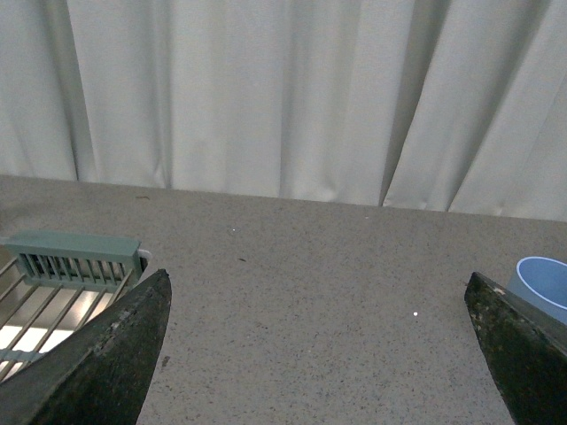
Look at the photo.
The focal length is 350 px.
### How much do the fingers need to go left or right to get in line with the blue cup located at (538, 281)?
Right by 28.5 cm

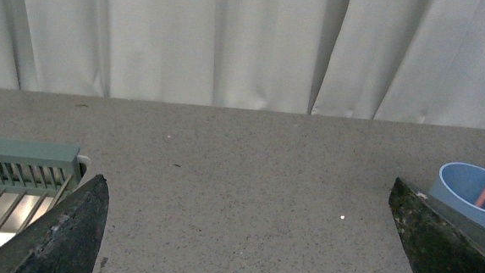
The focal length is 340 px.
### How much do the fingers need to go left or right to get in line with the blue cup located at (466, 181)?
Right by 29.4 cm

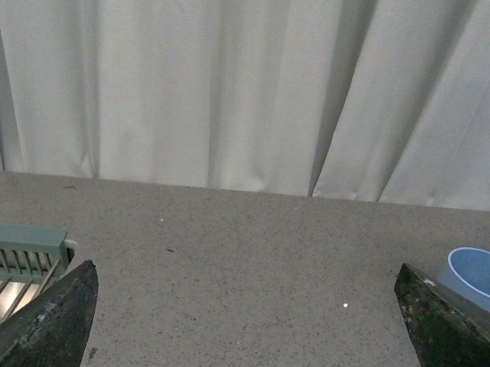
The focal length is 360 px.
### How much do the fingers need to go left or right to get in line with the blue cup located at (478, 279)?
Right by 29.9 cm

